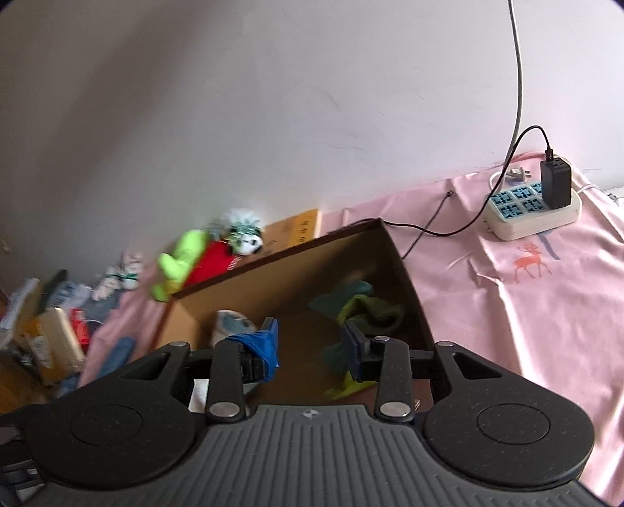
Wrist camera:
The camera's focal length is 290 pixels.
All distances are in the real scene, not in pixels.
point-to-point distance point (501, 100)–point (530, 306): 41.3 centimeters
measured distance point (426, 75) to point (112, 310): 95.3 centimeters
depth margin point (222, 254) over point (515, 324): 32.5 centimeters
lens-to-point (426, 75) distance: 42.8 centimeters
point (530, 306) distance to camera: 26.9 centimeters
